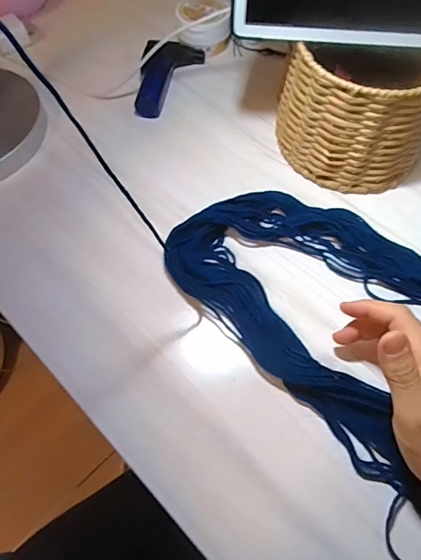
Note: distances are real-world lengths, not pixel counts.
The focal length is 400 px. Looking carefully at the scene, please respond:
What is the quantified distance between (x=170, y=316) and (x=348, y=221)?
0.183m

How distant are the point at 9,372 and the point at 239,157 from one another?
973 millimetres

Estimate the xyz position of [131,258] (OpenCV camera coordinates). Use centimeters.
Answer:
(-7.4, -2.0, 38.0)

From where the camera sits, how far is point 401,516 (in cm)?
26.7

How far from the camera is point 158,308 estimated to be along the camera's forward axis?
34.6 centimetres

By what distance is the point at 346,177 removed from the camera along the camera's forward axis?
38.7cm

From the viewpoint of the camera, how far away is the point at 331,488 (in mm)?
280

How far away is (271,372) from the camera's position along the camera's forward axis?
309 mm

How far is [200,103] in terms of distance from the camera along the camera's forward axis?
46.9 cm

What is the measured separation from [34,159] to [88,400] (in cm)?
26.5

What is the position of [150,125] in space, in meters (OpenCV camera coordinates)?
(-0.067, -0.174, 0.453)

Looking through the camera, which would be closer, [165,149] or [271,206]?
[271,206]

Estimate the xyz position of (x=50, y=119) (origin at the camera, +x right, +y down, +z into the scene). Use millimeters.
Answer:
(-178, -178, 448)

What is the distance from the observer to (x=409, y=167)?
394 mm

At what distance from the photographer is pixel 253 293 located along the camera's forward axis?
1.107ft

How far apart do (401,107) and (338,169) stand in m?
0.076

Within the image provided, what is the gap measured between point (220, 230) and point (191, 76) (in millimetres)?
242

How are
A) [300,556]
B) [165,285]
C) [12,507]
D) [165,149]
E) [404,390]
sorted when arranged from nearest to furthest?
[404,390] < [300,556] < [165,285] < [165,149] < [12,507]

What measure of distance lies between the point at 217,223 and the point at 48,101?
26.3cm

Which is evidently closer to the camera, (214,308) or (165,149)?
(214,308)

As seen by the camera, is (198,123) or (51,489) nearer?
(198,123)

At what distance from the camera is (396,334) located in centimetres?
23.4

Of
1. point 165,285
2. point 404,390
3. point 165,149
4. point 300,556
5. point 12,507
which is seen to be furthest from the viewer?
point 12,507
